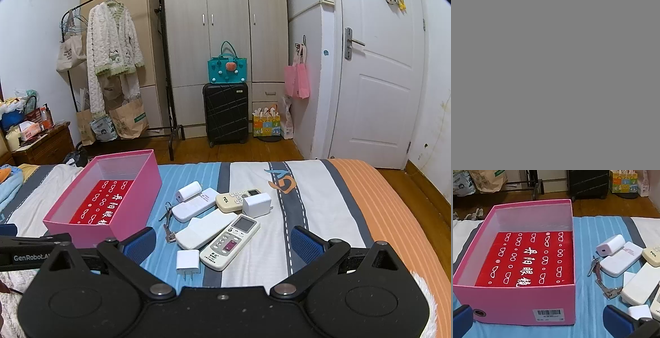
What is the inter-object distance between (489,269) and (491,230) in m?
0.121

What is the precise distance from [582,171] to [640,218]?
44.64 inches

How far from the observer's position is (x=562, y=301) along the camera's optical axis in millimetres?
317

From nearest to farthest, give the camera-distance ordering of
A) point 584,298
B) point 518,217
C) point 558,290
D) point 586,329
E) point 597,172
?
point 558,290
point 586,329
point 584,298
point 518,217
point 597,172

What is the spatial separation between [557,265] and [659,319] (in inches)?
9.82

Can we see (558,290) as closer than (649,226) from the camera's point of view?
Yes

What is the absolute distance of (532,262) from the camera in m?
0.470

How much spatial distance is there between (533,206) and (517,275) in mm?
198

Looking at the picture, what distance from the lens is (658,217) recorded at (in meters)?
1.543

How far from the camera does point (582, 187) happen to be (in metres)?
1.719

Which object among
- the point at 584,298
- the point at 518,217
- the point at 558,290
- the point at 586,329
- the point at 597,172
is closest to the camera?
the point at 558,290

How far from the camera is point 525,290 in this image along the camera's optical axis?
30.0 centimetres

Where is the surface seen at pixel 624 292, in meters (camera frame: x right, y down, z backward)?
(0.137, 0.074, -0.385)

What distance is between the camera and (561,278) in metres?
0.419

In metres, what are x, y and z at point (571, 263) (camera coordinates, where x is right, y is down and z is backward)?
(0.034, 0.022, -0.455)

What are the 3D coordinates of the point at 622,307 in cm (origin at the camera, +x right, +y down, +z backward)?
(13.6, 10.6, -38.9)

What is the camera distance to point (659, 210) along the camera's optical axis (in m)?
1.627

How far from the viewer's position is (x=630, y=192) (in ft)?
6.082

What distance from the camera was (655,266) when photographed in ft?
1.452

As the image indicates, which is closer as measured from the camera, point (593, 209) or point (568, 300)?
point (568, 300)

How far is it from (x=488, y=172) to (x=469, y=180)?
0.662 ft

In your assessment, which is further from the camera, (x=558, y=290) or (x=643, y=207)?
(x=643, y=207)

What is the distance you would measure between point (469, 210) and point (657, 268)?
1.743 m
